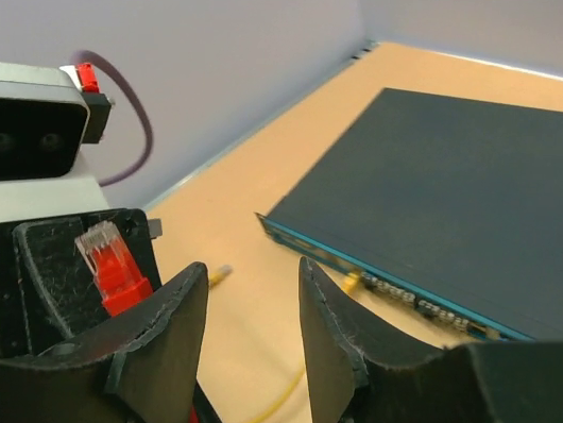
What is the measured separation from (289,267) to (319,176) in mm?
123

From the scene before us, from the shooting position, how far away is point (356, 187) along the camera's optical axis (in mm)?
515

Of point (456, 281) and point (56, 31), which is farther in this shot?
point (56, 31)

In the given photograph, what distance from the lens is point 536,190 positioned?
431 mm

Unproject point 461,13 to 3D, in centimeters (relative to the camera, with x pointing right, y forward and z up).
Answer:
(28.4, 67.0, 31.2)

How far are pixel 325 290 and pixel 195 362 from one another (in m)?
0.044

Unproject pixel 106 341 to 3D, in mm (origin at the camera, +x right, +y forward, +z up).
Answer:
(-33, 78, -25)

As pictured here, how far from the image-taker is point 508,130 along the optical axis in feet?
1.636

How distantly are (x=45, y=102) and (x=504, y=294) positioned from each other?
0.374m

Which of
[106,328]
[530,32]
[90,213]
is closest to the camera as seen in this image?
[106,328]

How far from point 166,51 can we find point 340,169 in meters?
0.333

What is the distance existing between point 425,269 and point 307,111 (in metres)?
0.417

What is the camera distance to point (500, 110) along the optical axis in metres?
0.526

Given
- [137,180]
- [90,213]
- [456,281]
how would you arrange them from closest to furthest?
1. [90,213]
2. [456,281]
3. [137,180]

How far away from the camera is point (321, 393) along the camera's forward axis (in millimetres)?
88

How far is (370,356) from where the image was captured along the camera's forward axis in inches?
2.69

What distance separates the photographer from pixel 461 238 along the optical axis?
0.421 metres

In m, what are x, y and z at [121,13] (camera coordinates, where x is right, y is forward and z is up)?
(-0.226, 0.584, 0.280)

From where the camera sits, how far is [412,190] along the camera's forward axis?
1.582 feet

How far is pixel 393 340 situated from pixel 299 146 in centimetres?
61.6

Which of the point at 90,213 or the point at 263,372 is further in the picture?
the point at 263,372

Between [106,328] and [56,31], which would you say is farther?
[56,31]

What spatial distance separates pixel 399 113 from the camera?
58.5 cm
